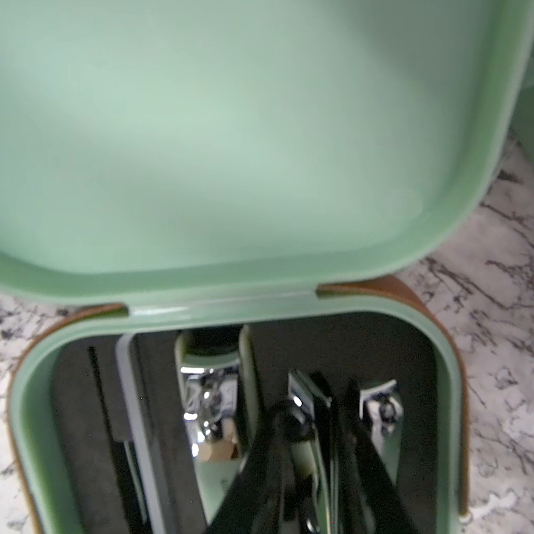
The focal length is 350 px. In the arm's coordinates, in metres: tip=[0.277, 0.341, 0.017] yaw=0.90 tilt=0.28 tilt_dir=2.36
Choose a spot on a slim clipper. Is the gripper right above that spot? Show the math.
Slim clipper: pixel (305, 394)
Spot straight below the gripper: (314, 414)
Gap right in the picture ≈ -0.003 m
Gap up in the picture ≈ 0.015 m
Picture right, in the arm's axes = (cos(yaw), sin(yaw)) = (cos(0.90), sin(0.90)) = (0.622, 0.783)
Picture up, in the arm's axes = (-sin(yaw), cos(yaw)) = (-0.783, 0.622)
Move = gap right × picture right + gap up × picture up = -0.003 × (0.622, 0.783) + 0.015 × (-0.783, 0.622) = (-0.014, 0.007) m
New position = tip + move = (0.277, 0.341) + (-0.014, 0.007) = (0.263, 0.348) m
Length of the move = √((-0.014)² + 0.007²) = 0.016 m
Lined up (within 0.02 m)? 0.016 < 0.02, so yes
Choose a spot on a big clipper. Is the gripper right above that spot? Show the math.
Big clipper: pixel (212, 417)
Spot straight below the gripper: (314, 414)
Gap right in the picture ≈ -0.026 m
Gap up in the picture ≈ 0.010 m
Picture right, in the arm's axes = (cos(yaw), sin(yaw)) = (cos(0.90), sin(0.90)) = (0.622, 0.783)
Picture up, in the arm's axes = (-sin(yaw), cos(yaw)) = (-0.783, 0.622)
Move = gap right × picture right + gap up × picture up = -0.026 × (0.622, 0.783) + 0.010 × (-0.783, 0.622) = (-0.024, -0.014) m
New position = tip + move = (0.277, 0.341) + (-0.024, -0.014) = (0.253, 0.327) m
Length of the move = √((-0.024)² + (-0.014)²) = 0.028 m
Lined up (within 0.02 m)? 0.028 ≥ 0.02, so no
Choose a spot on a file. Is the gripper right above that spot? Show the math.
File: pixel (137, 417)
Spot straight below the gripper: (314, 414)
Gap right in the picture ≈ -0.044 m
Gap up in the picture ≈ 0.009 m
Picture right, in the arm's axes = (cos(yaw), sin(yaw)) = (cos(0.90), sin(0.90)) = (0.622, 0.783)
Picture up, in the arm's axes = (-sin(yaw), cos(yaw)) = (-0.783, 0.622)
Move = gap right × picture right + gap up × picture up = -0.044 × (0.622, 0.783) + 0.009 × (-0.783, 0.622) = (-0.034, -0.029) m
New position = tip + move = (0.277, 0.341) + (-0.034, -0.029) = (0.243, 0.312) m
Length of the move = √((-0.034)² + (-0.029)²) = 0.045 m
Lined up (within 0.02 m)? 0.045 ≥ 0.02, so no
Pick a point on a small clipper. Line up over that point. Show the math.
Small clipper: pixel (383, 417)
Spot straight below the gripper: (314, 414)
Gap right in the picture ≈ 0.018 m
Gap up in the picture ≈ 0.006 m
Picture right, in the arm's axes = (cos(yaw), sin(yaw)) = (cos(0.90), sin(0.90)) = (0.622, 0.783)
Picture up, in the arm's axes = (-sin(yaw), cos(yaw)) = (-0.783, 0.622)
Move = gap right × picture right + gap up × picture up = 0.018 × (0.622, 0.783) + 0.006 × (-0.783, 0.622) = (0.006, 0.018) m
New position = tip + move = (0.277, 0.341) + (0.006, 0.018) = (0.283, 0.359) m
Length of the move = √(0.006² + 0.018²) = 0.019 m
Lined up to begin with (within 0.02 m)? 0.019 < 0.02, so yes
